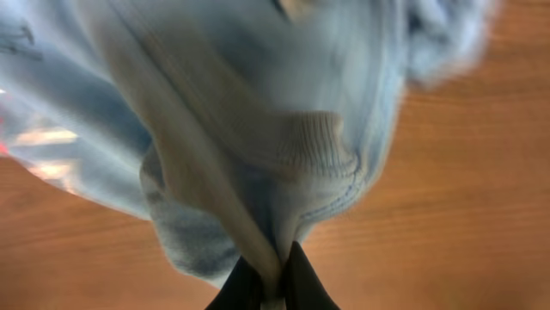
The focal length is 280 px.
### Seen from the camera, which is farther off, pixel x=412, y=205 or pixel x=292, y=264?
Pixel x=412, y=205.

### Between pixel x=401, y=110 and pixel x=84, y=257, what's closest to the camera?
Pixel x=401, y=110.

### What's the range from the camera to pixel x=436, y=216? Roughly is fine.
About 0.23 meters.

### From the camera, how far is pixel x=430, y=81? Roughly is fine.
About 0.18 meters.

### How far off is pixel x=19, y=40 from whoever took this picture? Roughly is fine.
About 0.16 meters.

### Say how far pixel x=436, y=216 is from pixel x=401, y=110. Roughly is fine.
About 0.10 meters.

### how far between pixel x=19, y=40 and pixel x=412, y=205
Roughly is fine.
About 0.28 meters.

